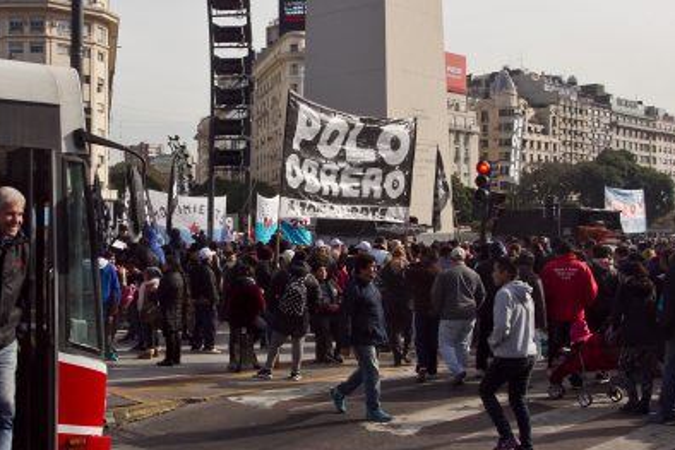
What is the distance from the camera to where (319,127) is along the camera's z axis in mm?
14359

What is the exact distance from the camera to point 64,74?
17.7 ft

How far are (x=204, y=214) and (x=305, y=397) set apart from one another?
13542 millimetres

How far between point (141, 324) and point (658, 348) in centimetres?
762

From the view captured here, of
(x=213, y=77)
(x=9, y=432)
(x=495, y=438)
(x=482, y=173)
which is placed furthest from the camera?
(x=213, y=77)

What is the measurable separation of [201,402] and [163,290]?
314 cm

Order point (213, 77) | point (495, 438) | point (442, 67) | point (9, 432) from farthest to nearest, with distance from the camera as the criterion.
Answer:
1. point (442, 67)
2. point (213, 77)
3. point (495, 438)
4. point (9, 432)

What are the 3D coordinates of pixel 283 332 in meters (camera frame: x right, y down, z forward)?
(-0.67, 1.33, 11.61)

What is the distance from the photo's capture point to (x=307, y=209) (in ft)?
46.7

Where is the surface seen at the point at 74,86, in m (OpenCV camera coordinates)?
(-1.55, -0.82, 5.45)

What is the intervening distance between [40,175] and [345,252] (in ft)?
36.5

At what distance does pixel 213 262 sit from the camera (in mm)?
15372

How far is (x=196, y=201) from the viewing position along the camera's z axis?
76.9 feet

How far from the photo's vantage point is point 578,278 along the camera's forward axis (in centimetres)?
1061

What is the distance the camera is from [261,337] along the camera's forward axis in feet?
49.0

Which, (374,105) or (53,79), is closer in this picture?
(53,79)

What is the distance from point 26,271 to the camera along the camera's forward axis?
5.06 metres

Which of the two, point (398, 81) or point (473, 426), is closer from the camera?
point (473, 426)

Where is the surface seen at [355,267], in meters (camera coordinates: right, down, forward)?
(0.18, 0.45, 9.87)

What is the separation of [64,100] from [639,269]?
6287 millimetres

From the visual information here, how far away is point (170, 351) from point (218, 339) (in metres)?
3.67

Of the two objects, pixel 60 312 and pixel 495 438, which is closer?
pixel 60 312

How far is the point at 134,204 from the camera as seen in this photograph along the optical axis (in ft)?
18.1
